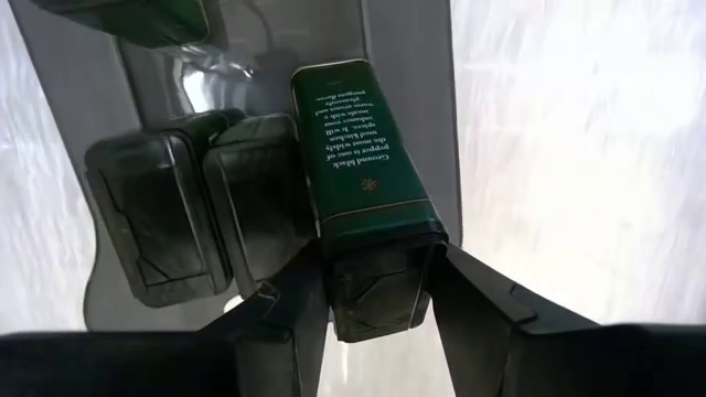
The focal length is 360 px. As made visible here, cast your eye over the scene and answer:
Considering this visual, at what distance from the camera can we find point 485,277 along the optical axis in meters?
0.079

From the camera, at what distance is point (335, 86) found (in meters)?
0.118

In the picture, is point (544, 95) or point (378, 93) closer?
point (378, 93)

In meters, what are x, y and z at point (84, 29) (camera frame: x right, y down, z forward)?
(-0.126, -0.080, 0.168)

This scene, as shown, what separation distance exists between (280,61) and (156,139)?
0.322 feet

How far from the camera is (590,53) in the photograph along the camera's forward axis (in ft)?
0.718

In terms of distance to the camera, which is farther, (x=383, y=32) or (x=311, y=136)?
(x=383, y=32)

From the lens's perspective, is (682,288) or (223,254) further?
(682,288)

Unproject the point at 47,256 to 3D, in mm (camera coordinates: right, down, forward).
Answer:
(-164, 32, 192)

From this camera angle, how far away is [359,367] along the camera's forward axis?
250 millimetres

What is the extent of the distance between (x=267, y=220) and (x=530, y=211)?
194 millimetres

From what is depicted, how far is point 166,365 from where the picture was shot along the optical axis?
3.4 centimetres

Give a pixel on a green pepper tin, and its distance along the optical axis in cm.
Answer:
(362, 199), 9.1 cm

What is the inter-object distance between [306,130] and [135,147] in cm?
5.1

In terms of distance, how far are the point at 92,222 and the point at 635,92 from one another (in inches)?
13.32

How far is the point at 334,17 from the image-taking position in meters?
0.185

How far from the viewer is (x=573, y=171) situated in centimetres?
23.9

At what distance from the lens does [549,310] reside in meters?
0.065
